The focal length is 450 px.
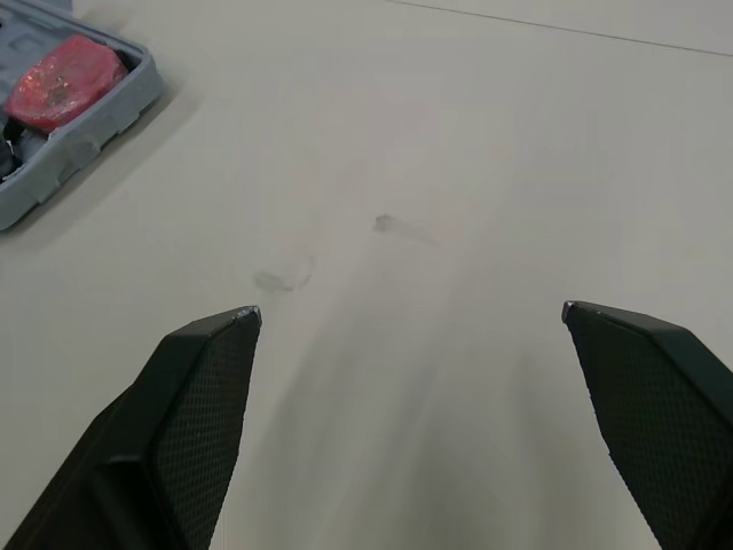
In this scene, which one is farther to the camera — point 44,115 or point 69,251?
point 44,115

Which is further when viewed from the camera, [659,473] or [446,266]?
[446,266]

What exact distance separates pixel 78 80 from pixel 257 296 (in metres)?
0.158

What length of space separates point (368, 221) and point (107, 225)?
0.114 metres

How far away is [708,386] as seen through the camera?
2.42 inches

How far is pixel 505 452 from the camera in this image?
0.121 m

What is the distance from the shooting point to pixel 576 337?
0.319 ft

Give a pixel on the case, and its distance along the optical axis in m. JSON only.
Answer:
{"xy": [105, 117], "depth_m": 0.214}

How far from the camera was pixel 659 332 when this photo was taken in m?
0.073

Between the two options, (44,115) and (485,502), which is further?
(44,115)

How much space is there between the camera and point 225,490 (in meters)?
0.078

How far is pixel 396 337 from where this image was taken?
147 millimetres

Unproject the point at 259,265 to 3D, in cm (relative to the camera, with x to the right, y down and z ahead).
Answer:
(-4.3, -0.4, 17.1)

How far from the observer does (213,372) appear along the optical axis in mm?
72

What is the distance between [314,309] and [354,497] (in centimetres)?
6.2

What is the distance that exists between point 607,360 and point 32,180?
236mm

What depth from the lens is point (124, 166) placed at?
0.683 ft

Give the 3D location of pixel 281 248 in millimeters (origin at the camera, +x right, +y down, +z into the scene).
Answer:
(-35, -10, 173)
